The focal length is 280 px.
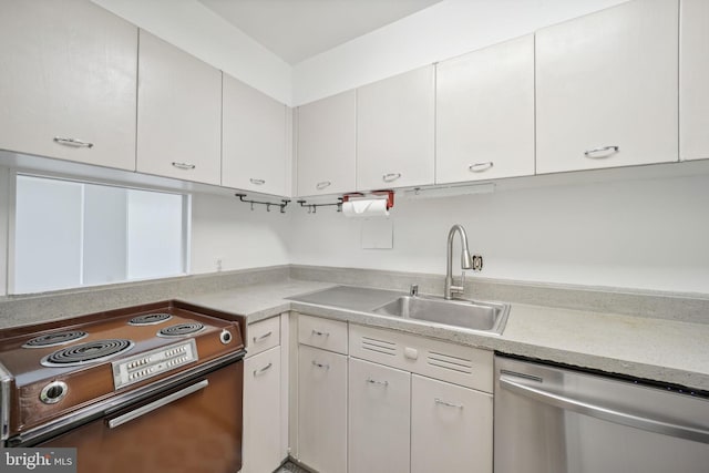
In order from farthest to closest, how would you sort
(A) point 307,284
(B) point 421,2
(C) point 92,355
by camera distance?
1. (A) point 307,284
2. (B) point 421,2
3. (C) point 92,355

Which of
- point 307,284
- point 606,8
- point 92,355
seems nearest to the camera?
point 92,355

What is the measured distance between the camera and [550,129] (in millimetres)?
1161

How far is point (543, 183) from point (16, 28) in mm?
2098

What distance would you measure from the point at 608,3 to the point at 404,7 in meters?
0.97

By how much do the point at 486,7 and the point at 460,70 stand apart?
1.53 feet

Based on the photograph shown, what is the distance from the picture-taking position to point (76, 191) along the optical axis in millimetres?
1514

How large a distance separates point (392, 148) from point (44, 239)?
189cm

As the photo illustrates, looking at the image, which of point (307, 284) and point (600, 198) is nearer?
point (600, 198)

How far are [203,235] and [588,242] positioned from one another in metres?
2.16

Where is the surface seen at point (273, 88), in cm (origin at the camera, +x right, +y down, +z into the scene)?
(-59, -107, 202)

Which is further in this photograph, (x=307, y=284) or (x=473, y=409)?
(x=307, y=284)

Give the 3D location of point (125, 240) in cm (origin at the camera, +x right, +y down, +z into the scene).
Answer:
(-167, 3, 205)

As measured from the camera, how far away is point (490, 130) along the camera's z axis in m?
1.29

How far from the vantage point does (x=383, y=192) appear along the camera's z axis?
1668 millimetres

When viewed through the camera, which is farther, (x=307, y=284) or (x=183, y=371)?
(x=307, y=284)

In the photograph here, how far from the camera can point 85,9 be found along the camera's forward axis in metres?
1.04

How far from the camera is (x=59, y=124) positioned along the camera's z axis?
0.98 m

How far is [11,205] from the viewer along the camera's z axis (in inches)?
45.3

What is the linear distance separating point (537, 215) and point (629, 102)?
612 mm

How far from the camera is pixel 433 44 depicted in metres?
1.63

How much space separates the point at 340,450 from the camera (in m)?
1.39

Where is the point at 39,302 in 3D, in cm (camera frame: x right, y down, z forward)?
(-130, 27, 116)
